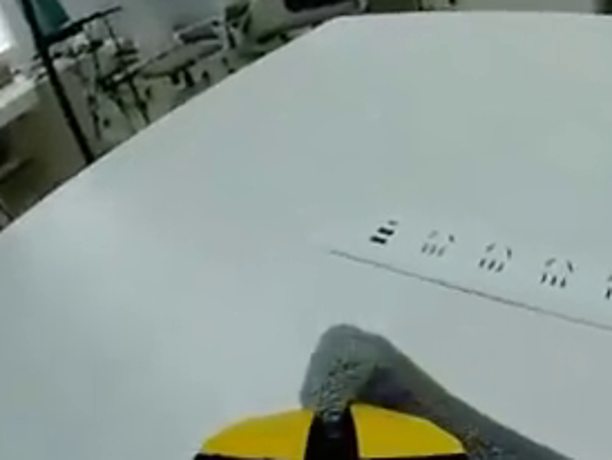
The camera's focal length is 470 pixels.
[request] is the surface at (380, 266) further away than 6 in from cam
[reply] yes
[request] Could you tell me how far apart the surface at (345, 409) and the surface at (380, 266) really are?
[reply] 8.0 in
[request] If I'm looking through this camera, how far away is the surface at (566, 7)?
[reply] 75.1 in
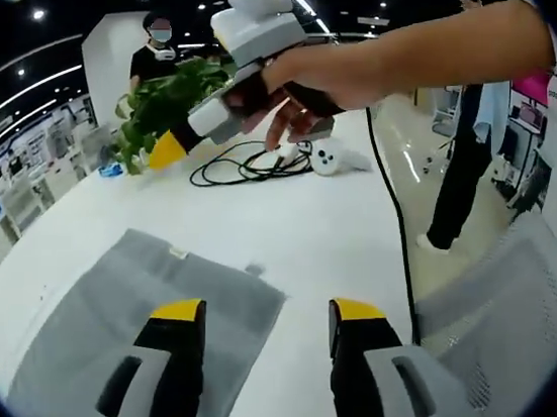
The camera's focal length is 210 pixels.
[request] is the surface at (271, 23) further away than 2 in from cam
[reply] yes
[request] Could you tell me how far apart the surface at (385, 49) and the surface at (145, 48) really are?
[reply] 65.7 in
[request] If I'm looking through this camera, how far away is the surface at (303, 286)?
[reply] 9.6 in
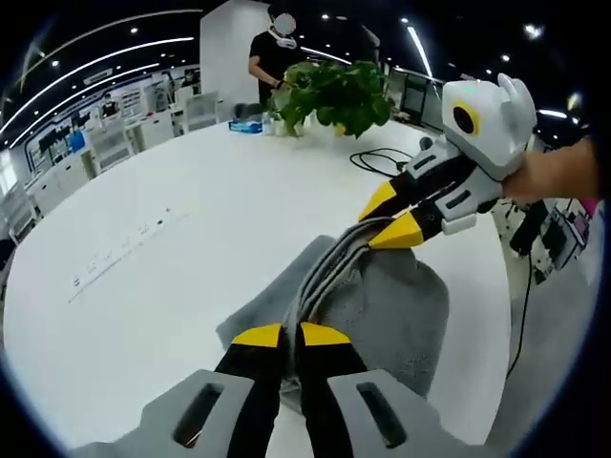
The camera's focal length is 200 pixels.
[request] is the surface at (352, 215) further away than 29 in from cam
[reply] no
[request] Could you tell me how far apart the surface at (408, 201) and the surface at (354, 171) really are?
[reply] 12.5 in
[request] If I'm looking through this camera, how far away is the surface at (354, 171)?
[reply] 18.4 in
